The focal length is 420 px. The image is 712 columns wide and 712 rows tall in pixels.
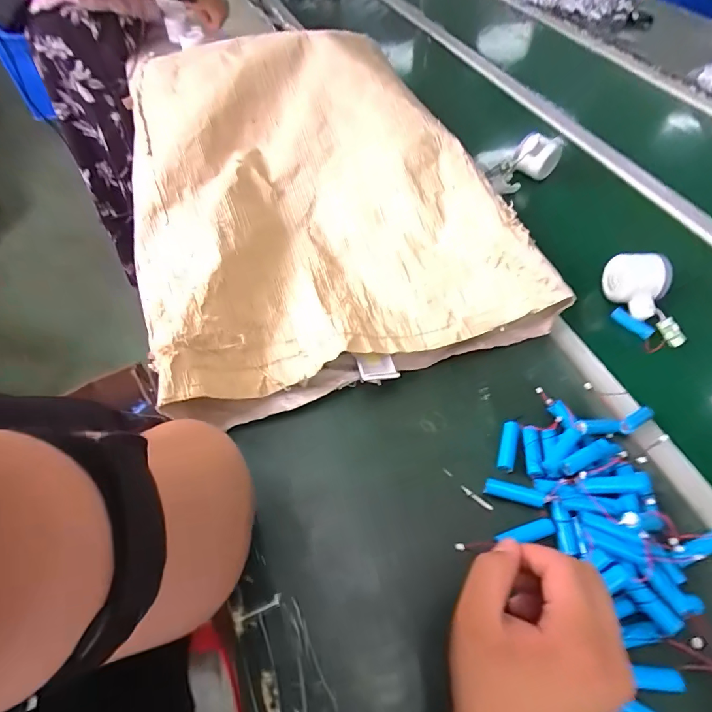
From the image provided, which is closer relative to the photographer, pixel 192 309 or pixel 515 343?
pixel 192 309

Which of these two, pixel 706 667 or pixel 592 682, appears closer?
pixel 592 682

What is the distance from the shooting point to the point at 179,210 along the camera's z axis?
528mm

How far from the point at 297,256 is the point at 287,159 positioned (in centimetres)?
21.4

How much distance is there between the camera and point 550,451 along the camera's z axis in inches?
15.41

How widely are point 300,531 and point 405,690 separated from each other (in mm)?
139

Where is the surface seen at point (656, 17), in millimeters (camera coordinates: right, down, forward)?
(820, -923, 1152)

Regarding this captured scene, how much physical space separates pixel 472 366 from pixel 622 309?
0.669 ft

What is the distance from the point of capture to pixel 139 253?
48.9 cm

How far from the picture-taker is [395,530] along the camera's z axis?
14.71 inches

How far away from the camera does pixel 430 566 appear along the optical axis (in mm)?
358

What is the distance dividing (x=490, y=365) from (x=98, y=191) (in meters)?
1.16

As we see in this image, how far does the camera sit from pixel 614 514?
361 mm

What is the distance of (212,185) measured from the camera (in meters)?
0.54

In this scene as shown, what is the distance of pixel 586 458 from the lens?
378 mm

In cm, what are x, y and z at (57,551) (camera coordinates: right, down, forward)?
(-8.0, 5.3, 11.3)

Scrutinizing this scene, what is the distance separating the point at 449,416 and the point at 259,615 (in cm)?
25.0

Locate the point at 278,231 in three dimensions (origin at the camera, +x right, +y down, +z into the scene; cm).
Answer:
(-10.0, -16.0, 54.3)

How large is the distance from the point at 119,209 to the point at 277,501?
44.47 inches

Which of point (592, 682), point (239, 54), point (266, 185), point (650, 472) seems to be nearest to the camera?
point (592, 682)

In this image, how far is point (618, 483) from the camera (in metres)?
0.37

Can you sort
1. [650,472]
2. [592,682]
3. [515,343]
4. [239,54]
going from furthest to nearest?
[239,54]
[515,343]
[650,472]
[592,682]

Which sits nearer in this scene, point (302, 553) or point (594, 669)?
point (594, 669)
